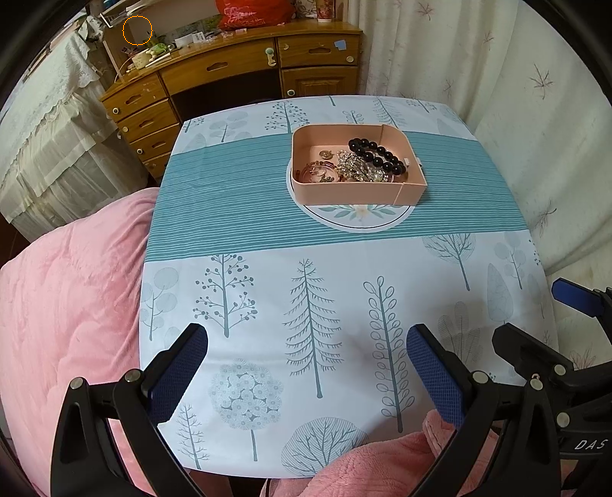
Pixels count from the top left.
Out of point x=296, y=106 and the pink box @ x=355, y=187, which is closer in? The pink box @ x=355, y=187.
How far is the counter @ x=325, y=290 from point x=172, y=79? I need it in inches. 41.0 inches.
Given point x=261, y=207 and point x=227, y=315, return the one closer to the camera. Point x=227, y=315.
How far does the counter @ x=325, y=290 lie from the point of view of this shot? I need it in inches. 10.7 inches.
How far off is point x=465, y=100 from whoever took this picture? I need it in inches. 15.1 inches.
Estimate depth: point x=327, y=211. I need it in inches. 12.3 inches.
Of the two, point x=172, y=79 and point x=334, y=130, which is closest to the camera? Point x=334, y=130.
